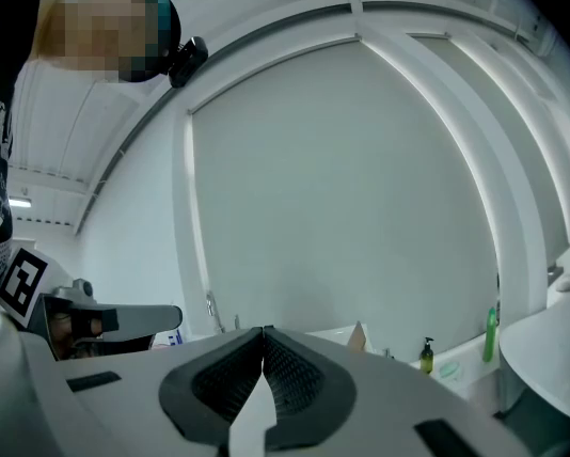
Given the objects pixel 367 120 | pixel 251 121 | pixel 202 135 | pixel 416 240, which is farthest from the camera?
pixel 202 135

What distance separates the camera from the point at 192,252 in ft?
2.681

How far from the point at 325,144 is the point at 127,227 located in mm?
1450

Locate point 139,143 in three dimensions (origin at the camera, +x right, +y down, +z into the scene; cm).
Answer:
(-129.4, -81.8, 105.1)

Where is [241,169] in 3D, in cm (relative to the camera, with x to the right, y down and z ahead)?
(-23.8, -33.9, 87.0)

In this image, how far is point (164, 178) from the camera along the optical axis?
821mm

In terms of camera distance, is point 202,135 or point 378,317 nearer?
point 378,317

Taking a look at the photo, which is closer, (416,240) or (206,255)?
(416,240)

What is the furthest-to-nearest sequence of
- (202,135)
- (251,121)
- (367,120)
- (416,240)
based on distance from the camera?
(202,135) → (251,121) → (367,120) → (416,240)

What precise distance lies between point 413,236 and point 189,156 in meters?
1.375

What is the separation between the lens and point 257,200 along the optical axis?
0.815 metres

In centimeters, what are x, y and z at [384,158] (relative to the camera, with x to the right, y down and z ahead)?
(45.9, -32.3, 66.8)

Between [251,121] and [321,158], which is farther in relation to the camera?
[251,121]

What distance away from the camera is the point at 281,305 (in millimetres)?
709

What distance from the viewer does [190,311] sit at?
0.672m

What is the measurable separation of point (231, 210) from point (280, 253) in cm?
36.4

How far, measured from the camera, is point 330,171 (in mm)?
732

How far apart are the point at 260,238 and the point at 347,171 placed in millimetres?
514

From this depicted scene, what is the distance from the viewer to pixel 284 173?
79.5 cm

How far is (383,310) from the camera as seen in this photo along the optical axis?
0.589 metres

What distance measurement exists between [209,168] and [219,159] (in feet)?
0.278

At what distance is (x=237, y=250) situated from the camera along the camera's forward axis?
0.809 meters

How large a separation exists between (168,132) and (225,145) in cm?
48.5
